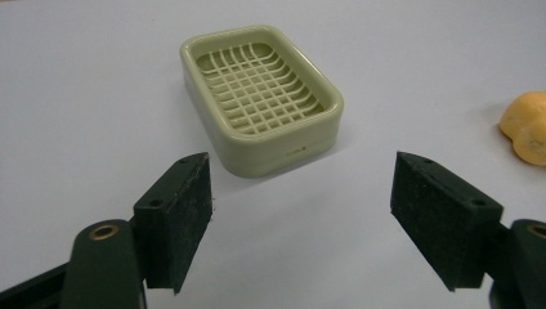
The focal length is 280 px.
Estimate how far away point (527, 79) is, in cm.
26.0
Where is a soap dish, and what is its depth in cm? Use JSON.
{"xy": [268, 102], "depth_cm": 19.8}
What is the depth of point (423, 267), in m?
0.146
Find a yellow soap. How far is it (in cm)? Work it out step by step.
Pixel: (522, 125)
Opposite edges: (522, 94), (522, 159)
Span in pixels = 159 − 94 = 65 px
Actual span ≈ 4.5 cm
Depth = focal length × actual span / span in pixels = 280 × 4.5 / 65 = 19.4 cm
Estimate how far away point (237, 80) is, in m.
0.211
